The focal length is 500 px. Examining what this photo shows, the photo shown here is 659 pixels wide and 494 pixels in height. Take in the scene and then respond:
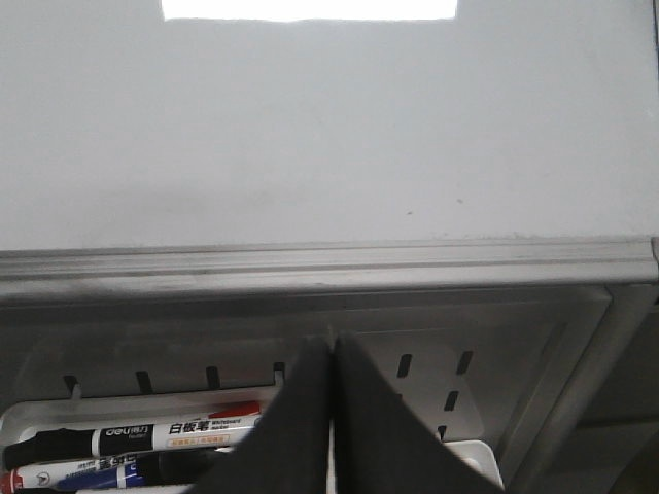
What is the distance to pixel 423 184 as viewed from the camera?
203 mm

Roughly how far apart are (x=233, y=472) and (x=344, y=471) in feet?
0.094

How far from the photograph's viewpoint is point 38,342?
10.26 inches

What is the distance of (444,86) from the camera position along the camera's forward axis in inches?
8.17

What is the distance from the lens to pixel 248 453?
2.74 inches

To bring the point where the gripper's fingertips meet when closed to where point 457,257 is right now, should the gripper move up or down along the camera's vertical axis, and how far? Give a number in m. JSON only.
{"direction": "up", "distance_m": 0.023}

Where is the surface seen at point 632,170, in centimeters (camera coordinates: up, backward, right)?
(2.8, -21.4, 12.6)

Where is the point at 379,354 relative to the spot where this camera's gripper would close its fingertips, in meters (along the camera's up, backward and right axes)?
(-0.038, -0.181, 0.026)

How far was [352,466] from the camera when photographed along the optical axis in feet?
0.226

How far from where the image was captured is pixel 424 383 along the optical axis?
0.324 metres

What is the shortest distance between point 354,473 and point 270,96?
0.528ft

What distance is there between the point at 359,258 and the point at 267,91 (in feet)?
0.248

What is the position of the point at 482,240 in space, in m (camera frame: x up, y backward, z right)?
(-0.002, -0.203, 0.060)

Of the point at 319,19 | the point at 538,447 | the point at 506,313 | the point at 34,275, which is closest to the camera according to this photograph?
the point at 34,275

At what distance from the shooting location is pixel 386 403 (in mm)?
83

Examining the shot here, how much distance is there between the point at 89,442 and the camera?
280mm

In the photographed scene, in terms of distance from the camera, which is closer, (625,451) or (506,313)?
(506,313)

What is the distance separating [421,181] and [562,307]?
4.97 inches

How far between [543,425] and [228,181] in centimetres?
29.0

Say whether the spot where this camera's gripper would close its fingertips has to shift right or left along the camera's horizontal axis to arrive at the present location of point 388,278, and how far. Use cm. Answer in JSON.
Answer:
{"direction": "right", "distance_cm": 2.1}

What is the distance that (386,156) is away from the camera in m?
0.202

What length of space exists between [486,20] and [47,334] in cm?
25.4

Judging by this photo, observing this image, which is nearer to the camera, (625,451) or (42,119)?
(42,119)

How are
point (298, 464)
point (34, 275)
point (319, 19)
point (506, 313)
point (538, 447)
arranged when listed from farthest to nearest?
1. point (538, 447)
2. point (506, 313)
3. point (319, 19)
4. point (34, 275)
5. point (298, 464)

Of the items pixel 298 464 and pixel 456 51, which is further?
pixel 456 51

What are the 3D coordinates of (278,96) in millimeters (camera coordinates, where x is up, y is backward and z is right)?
(55, -200, -22)

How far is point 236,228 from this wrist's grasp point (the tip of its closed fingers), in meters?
0.093
